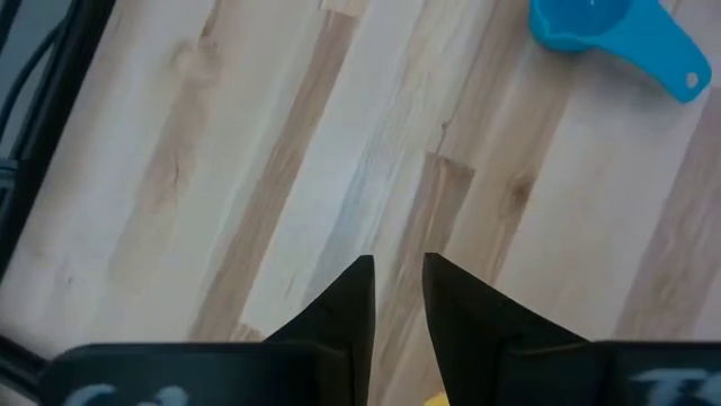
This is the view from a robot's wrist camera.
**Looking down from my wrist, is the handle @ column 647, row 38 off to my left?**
No.

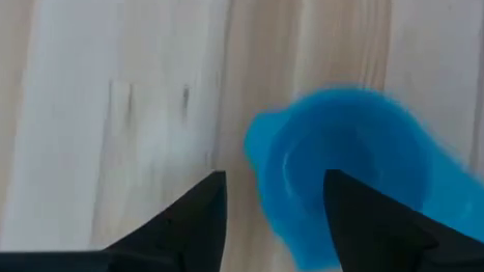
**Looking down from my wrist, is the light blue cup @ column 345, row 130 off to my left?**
No.

